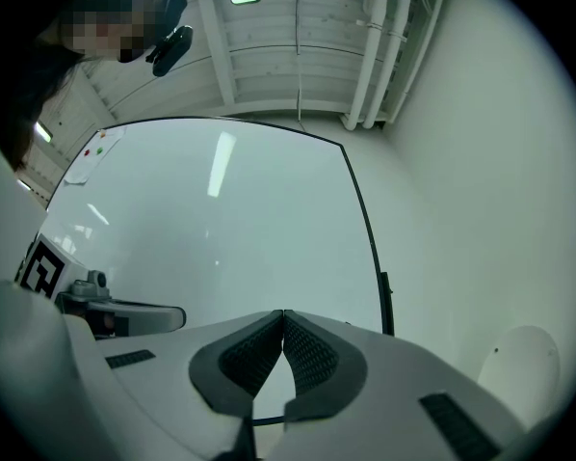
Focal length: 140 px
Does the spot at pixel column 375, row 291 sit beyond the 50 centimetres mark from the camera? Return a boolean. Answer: false
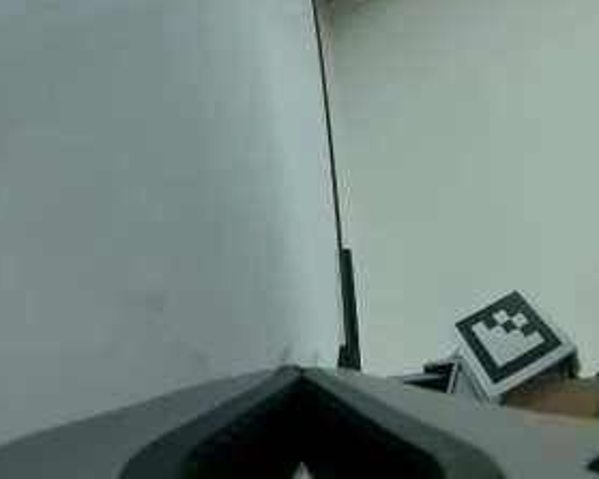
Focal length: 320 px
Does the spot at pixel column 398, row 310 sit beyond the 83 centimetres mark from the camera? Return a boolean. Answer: true
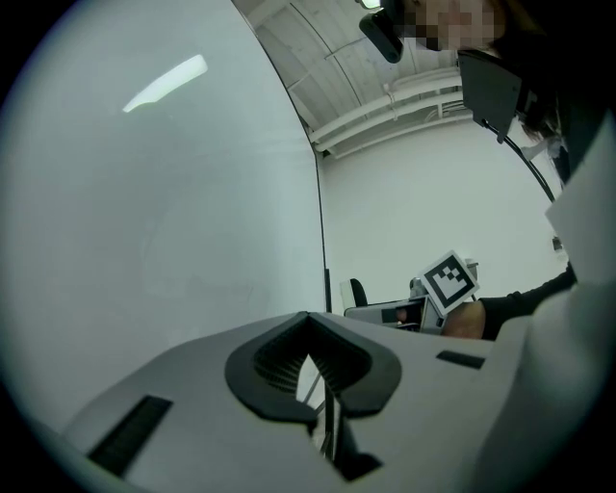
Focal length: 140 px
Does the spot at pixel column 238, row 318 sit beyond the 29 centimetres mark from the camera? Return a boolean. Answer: false
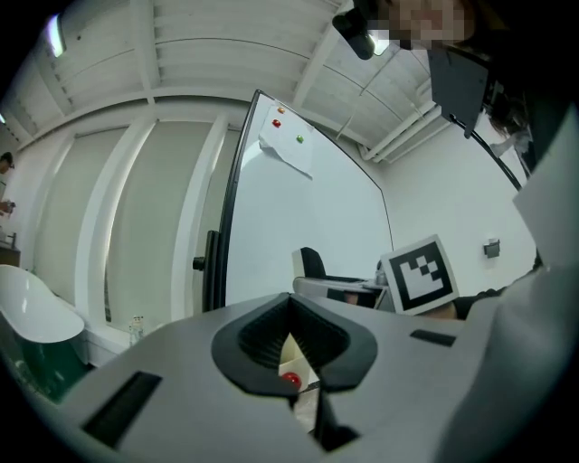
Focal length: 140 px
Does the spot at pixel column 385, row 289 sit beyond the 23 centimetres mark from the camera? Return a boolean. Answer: false
